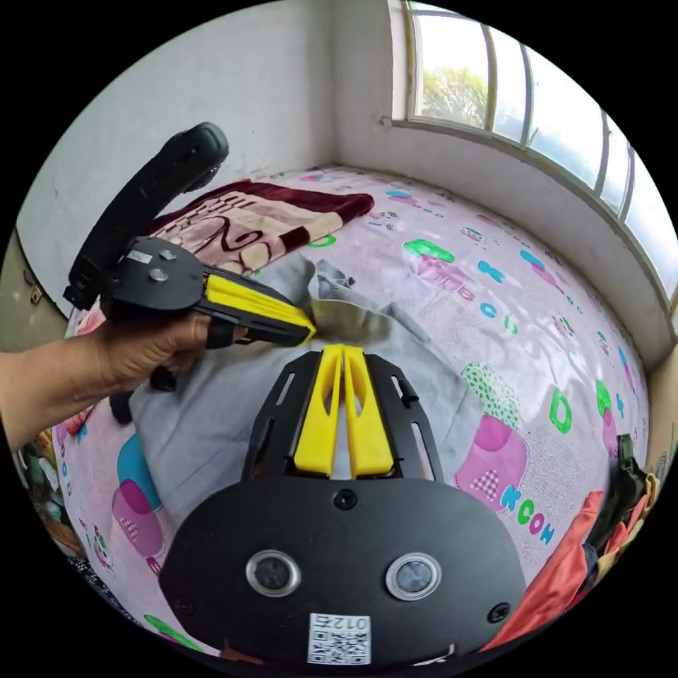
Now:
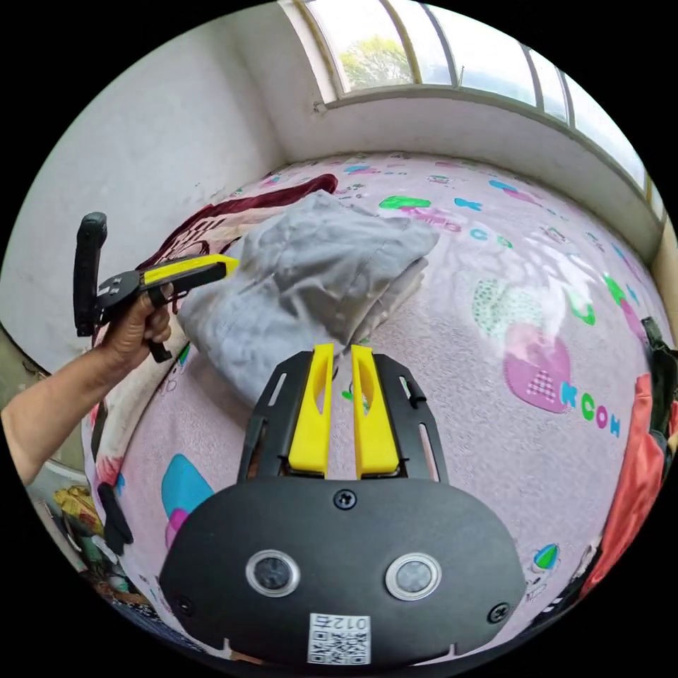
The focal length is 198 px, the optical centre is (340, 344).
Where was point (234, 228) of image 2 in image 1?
[259, 217]
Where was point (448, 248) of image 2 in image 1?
[452, 317]
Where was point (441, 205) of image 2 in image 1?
[464, 264]
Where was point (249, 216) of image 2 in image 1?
[278, 210]
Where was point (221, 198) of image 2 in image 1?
[260, 177]
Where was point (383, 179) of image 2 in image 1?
[419, 216]
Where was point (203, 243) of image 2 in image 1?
[226, 220]
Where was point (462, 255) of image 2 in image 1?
[464, 329]
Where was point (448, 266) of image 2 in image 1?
[445, 339]
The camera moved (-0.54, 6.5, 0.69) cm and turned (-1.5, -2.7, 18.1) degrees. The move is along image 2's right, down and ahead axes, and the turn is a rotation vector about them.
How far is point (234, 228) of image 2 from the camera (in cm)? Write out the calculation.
Same point in image 1: (259, 217)
Lens distortion: too large to triangulate
Depth ≈ 60.6 cm
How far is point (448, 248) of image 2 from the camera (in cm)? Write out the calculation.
Same point in image 1: (452, 317)
Lens distortion: too large to triangulate
Depth ≈ 36.2 cm
